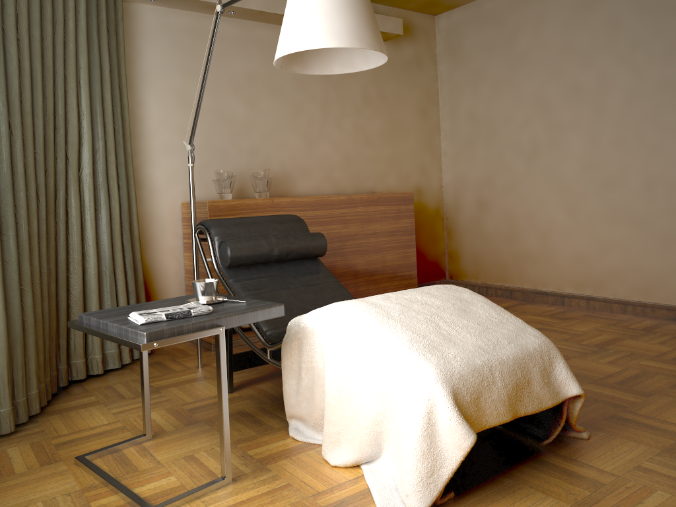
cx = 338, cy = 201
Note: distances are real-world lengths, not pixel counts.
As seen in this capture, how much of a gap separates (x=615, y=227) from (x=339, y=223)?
1.89 meters

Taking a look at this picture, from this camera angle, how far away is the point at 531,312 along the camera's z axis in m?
4.14

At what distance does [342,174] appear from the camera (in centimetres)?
460

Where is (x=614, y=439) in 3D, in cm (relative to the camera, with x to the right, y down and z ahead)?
(95, 82, 201)

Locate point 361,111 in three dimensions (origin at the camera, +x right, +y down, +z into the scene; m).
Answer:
(0.19, -0.72, 4.73)

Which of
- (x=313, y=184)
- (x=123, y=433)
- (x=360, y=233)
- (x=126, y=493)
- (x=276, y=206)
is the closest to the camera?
(x=126, y=493)

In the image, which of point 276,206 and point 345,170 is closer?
point 276,206

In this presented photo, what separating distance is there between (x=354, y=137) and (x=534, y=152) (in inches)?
55.0

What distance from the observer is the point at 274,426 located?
227cm

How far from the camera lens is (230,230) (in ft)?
9.54

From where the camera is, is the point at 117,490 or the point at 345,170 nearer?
the point at 117,490

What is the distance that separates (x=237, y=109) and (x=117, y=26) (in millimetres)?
978

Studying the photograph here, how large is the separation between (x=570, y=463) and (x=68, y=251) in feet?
7.94

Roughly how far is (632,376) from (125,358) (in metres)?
2.57

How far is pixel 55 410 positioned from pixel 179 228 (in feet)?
4.79

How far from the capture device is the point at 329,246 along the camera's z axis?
13.0 ft

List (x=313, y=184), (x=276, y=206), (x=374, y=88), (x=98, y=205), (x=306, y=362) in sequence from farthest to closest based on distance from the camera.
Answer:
(x=374, y=88) → (x=313, y=184) → (x=276, y=206) → (x=98, y=205) → (x=306, y=362)

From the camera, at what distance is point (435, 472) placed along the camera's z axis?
159 centimetres

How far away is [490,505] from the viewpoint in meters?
1.63

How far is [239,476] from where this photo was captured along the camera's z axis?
6.12 feet

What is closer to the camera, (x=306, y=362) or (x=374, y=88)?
(x=306, y=362)

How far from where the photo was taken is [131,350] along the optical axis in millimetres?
3284

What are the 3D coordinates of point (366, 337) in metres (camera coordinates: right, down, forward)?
(0.09, 0.43, 1.85)
